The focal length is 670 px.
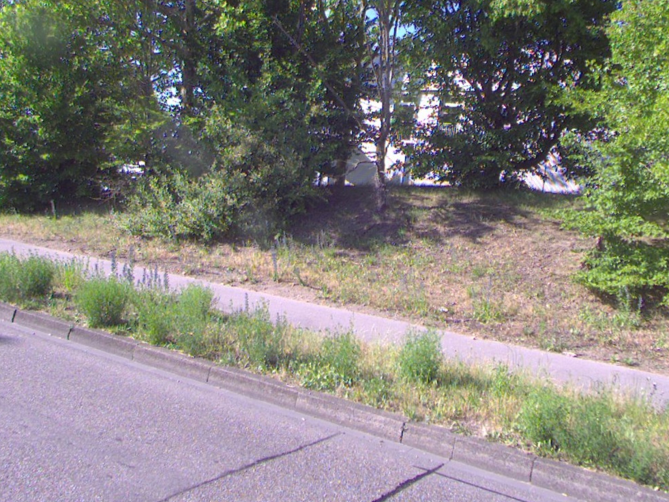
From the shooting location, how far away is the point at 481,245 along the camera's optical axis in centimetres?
1252

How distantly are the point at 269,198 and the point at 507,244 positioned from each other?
4903 millimetres

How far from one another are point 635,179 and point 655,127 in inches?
46.2

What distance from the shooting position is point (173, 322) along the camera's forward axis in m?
6.94

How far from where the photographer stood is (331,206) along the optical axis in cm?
1521

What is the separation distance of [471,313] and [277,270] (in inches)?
134

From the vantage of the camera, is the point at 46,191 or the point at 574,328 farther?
the point at 46,191

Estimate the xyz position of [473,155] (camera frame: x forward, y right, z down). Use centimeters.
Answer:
(1548, 322, -214)

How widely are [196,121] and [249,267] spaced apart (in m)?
5.98

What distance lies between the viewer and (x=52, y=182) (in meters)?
17.2

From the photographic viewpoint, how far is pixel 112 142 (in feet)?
49.7

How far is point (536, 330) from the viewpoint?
936 centimetres

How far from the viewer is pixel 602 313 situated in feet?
32.2

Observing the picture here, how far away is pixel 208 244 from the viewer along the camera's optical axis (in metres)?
13.9

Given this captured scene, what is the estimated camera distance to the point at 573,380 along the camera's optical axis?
714 centimetres

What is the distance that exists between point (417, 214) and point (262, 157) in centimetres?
351

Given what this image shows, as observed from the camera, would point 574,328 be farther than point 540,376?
Yes

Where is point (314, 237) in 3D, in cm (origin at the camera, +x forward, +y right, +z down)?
(1365, -42, -28)

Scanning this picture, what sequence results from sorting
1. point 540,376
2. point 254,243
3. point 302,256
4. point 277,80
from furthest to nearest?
1. point 277,80
2. point 254,243
3. point 302,256
4. point 540,376

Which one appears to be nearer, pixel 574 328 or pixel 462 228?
pixel 574 328

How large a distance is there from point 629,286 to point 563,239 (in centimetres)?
307

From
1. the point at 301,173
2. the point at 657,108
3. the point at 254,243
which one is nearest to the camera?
the point at 657,108

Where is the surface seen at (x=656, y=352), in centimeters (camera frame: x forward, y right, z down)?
(870, 414, 125)
